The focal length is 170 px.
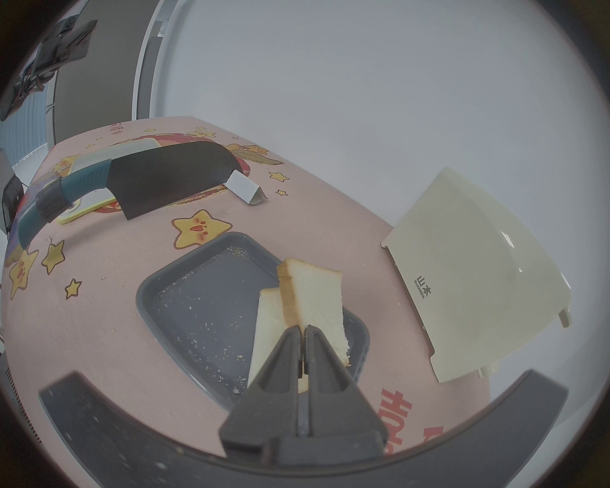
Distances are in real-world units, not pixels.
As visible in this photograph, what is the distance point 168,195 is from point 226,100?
0.513m

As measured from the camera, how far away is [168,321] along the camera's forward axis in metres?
0.084

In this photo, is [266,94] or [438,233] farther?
[266,94]

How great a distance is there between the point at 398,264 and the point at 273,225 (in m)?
0.178

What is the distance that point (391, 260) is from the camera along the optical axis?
243mm

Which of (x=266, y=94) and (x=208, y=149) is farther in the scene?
(x=266, y=94)

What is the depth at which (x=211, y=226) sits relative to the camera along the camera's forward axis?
0.160 meters

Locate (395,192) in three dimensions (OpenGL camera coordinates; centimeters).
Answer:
(19.0, 10.9, -31.1)

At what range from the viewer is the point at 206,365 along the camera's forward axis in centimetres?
7.7

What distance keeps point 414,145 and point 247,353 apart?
39.4 centimetres

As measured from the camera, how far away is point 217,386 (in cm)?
7.1

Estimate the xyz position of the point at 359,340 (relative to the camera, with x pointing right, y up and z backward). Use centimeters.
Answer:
(4.6, -8.0, -12.0)

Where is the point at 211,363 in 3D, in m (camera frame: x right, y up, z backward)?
(-0.057, -0.073, -0.079)

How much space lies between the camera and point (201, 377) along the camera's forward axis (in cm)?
6.8

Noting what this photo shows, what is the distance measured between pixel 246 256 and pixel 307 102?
385 mm

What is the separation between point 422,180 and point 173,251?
15.84 inches

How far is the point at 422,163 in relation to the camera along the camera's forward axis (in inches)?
10.17

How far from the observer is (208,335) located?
0.296 feet

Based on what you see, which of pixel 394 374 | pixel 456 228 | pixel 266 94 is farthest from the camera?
pixel 266 94

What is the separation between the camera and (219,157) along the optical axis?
17.9 cm

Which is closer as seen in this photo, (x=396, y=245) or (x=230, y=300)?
(x=230, y=300)

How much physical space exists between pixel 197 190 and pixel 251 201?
7.2cm

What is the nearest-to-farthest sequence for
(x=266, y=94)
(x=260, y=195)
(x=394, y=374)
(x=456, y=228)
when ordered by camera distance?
1. (x=394, y=374)
2. (x=456, y=228)
3. (x=260, y=195)
4. (x=266, y=94)
